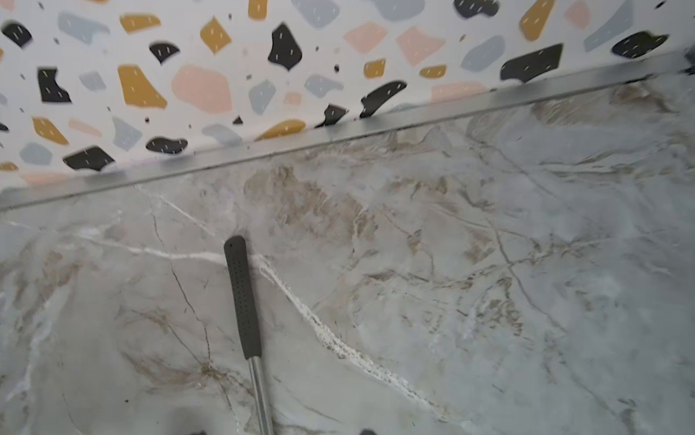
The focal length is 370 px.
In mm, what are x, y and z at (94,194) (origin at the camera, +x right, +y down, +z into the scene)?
(-293, -26, 378)

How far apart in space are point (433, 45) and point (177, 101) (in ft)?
0.849

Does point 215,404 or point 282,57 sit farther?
point 282,57

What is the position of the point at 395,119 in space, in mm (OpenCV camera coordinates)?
(46, -96, 414)

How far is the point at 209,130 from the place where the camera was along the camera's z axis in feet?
1.319

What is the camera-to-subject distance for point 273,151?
15.75 inches

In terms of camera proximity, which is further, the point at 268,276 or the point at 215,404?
the point at 268,276

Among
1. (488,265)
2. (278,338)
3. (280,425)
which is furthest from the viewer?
(488,265)

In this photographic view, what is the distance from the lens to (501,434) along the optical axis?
0.871 ft

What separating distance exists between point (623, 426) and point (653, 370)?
0.044 metres

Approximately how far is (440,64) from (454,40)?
0.024m

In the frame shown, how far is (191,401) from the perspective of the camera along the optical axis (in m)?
0.274

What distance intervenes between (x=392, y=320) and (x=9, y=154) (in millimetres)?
455

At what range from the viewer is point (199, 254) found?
33.7 centimetres

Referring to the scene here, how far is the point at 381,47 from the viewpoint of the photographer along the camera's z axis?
1.204 feet

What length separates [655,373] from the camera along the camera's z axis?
28.4cm

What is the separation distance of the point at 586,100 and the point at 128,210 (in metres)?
0.469

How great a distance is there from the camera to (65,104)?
0.335 metres

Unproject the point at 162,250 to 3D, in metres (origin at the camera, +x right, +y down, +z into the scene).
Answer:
(-0.188, 0.030, 0.341)

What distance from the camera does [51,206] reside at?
37.2cm

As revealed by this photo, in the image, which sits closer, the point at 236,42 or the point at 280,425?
the point at 280,425

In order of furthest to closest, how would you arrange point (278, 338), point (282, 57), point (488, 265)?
point (282, 57), point (488, 265), point (278, 338)

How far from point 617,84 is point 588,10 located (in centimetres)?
7.4
